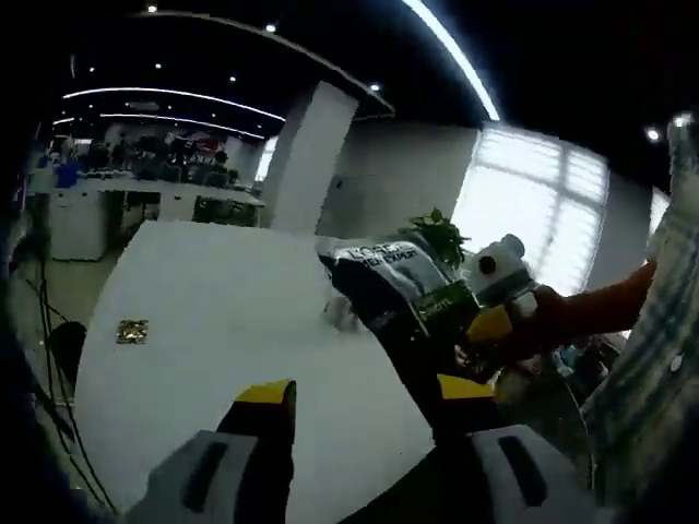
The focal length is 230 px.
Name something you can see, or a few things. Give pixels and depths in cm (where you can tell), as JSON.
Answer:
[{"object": "flat dark sachet", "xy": [395, 286], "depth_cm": 15.8}, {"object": "white desk", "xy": [217, 328], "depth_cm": 34.5}, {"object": "small gold-coloured tag", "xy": [133, 331]}]

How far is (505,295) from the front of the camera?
0.229m

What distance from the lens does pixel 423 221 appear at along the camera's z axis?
4.434 feet

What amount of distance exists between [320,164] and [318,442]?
306.5 centimetres

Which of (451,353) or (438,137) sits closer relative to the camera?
(451,353)

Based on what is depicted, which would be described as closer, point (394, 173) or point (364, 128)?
point (394, 173)

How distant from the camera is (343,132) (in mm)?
2699

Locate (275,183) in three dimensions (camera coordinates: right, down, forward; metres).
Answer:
(-1.078, -1.179, 2.634)

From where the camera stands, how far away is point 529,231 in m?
1.938

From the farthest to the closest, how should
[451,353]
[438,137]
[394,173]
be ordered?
[394,173]
[438,137]
[451,353]

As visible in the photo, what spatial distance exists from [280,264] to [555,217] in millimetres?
2585

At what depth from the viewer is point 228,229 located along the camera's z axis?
0.920 metres

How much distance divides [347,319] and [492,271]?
30.8 cm

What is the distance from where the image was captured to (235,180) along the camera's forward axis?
13.954 ft

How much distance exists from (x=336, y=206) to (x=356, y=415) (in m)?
3.718

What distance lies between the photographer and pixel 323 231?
12.844 ft

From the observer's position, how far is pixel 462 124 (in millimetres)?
2344

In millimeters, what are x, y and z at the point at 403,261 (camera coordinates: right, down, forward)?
(34, -12, 180)
